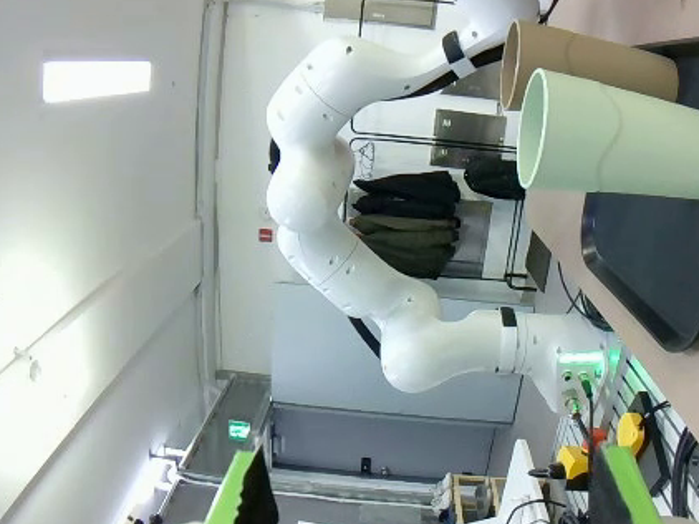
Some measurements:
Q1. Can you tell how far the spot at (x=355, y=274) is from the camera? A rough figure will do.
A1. 0.9 m

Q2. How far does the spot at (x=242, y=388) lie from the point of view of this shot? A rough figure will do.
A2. 5.3 m

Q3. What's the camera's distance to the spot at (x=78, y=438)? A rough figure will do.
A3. 2.9 m

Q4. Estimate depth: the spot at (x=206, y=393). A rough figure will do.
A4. 5.1 m

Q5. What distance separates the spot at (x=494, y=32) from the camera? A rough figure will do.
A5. 0.7 m

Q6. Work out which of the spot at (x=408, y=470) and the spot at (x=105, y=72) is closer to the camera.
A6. the spot at (x=105, y=72)

